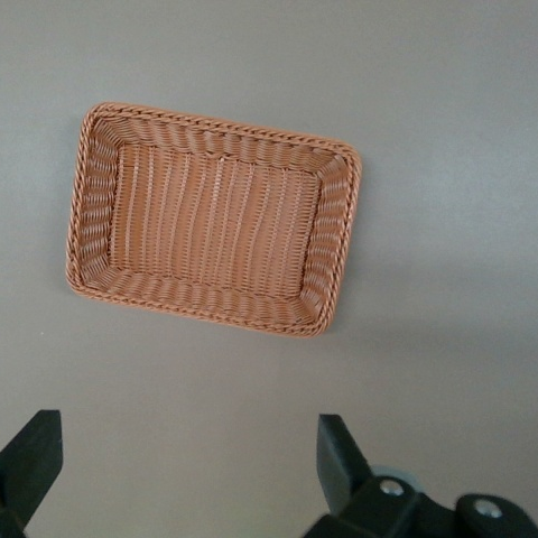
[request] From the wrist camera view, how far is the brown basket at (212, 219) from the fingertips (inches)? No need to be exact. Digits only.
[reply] 18
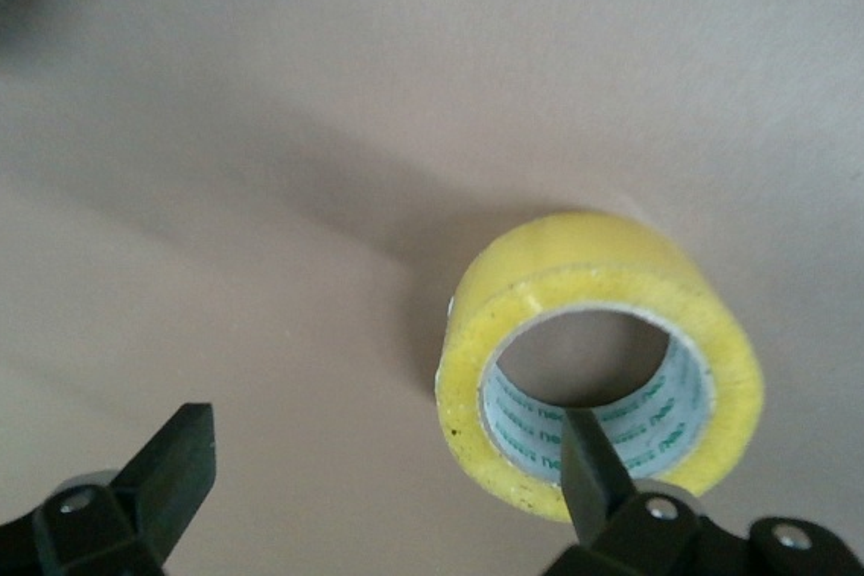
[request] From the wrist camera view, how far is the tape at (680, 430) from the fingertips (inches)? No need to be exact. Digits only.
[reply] 5
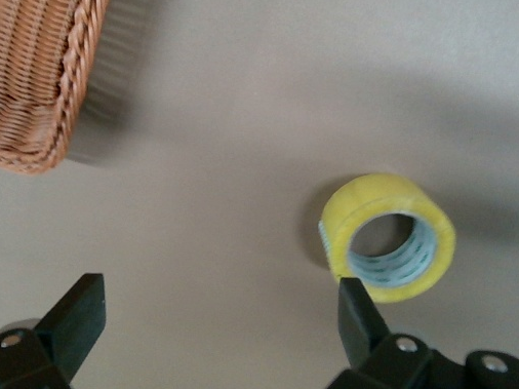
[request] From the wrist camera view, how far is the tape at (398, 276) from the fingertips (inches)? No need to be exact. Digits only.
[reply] 10
